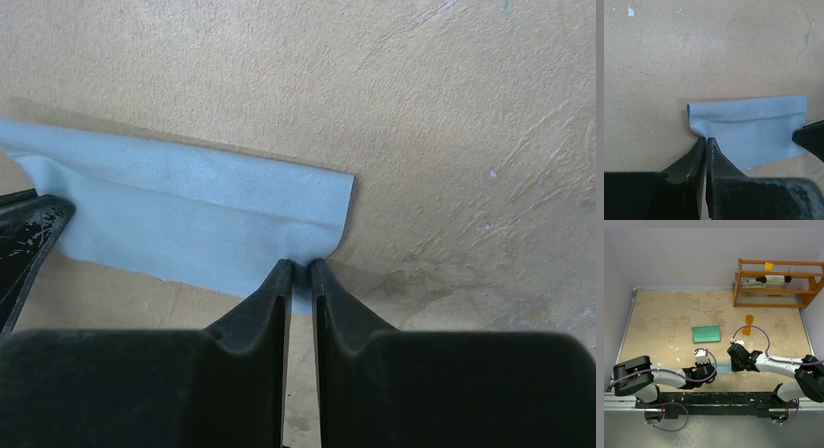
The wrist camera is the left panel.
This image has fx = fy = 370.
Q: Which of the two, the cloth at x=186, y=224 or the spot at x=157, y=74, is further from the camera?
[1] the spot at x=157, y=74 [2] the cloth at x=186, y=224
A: 2
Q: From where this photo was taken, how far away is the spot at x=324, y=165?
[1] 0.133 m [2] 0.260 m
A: 1
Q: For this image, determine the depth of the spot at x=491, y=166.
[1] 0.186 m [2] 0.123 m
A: 2
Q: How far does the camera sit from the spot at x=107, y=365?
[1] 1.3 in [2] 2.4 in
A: 1
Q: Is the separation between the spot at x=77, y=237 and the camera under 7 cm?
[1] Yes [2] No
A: 2
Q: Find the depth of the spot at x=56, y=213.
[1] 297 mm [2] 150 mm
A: 2
